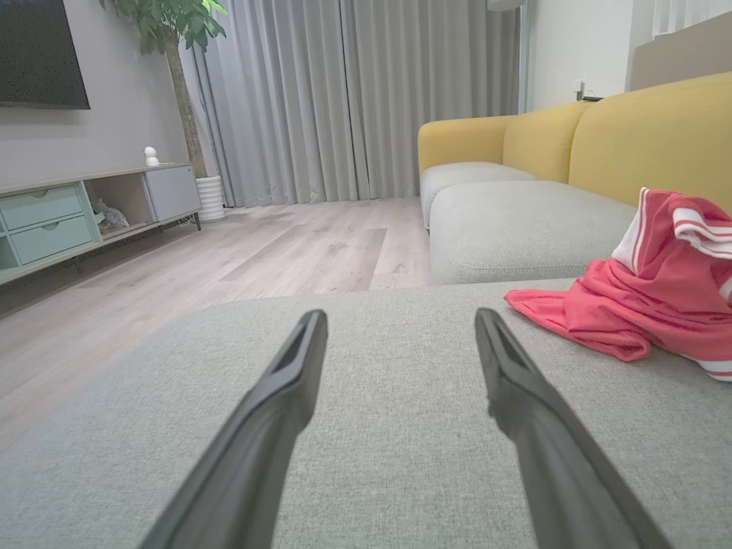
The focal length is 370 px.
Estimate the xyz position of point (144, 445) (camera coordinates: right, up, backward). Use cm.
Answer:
(-15.2, -11.8, -26.0)

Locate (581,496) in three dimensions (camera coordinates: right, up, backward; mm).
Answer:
(36, -37, -57)

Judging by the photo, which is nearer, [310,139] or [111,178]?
[111,178]

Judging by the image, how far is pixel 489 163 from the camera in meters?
2.485

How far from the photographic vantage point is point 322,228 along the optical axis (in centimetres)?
267.6

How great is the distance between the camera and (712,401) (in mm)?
217

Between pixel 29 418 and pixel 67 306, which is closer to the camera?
pixel 29 418

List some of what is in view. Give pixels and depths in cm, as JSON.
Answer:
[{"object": "red garment", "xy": [688, 297], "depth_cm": 23.5}]

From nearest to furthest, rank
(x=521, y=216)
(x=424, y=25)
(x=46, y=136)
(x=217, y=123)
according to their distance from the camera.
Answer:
1. (x=521, y=216)
2. (x=46, y=136)
3. (x=424, y=25)
4. (x=217, y=123)

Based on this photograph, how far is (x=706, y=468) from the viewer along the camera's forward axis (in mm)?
178

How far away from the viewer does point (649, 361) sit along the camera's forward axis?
0.262 m

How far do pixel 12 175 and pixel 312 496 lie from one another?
253.9 cm

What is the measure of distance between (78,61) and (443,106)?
272.7 cm

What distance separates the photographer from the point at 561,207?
36.22 inches

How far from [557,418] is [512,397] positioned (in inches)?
0.48

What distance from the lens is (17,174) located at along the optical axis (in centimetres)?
197.8

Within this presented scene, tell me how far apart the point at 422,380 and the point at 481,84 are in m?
3.747

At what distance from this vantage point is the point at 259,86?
143.09 inches
